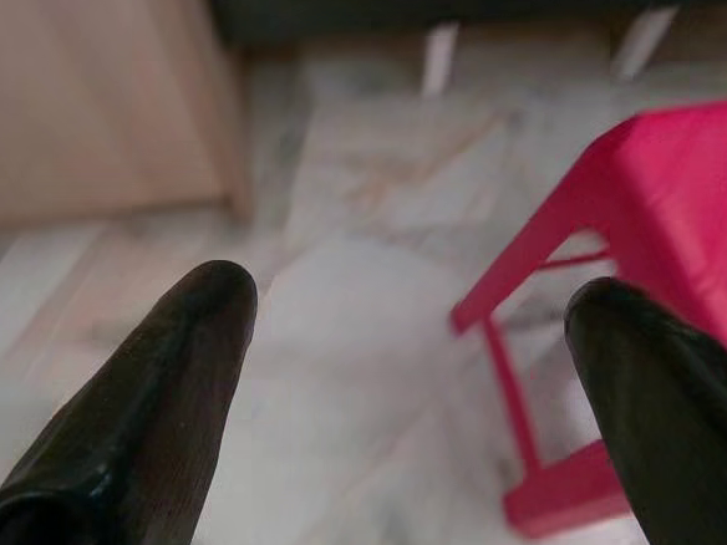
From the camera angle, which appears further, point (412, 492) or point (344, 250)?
point (344, 250)

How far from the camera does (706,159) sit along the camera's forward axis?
367mm

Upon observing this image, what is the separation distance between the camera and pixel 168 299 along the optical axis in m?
0.083

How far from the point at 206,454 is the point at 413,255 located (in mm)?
786

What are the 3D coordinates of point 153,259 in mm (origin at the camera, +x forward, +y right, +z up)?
(856, -354, 22)

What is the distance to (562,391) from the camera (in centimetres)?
73.7

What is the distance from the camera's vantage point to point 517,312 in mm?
804

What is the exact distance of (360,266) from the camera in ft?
2.776

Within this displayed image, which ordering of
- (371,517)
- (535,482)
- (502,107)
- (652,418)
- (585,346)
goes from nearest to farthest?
(652,418), (585,346), (535,482), (371,517), (502,107)

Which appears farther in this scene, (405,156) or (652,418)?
(405,156)

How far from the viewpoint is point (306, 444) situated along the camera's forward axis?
27.79 inches

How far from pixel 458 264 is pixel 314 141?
1.212 feet

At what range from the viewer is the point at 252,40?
2.531 ft

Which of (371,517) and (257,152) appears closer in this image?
(371,517)

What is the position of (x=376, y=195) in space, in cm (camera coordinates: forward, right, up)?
(90.9, 2.3, 13.9)

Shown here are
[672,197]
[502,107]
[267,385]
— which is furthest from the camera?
[502,107]

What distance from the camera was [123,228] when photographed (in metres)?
0.885

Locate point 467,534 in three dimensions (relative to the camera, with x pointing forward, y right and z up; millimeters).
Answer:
(646, 135, -340)

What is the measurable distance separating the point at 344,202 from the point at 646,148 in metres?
0.587

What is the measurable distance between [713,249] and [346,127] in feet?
2.481

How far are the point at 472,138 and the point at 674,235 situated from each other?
673mm

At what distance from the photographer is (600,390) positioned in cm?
8.9

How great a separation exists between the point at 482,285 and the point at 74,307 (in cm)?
64.6
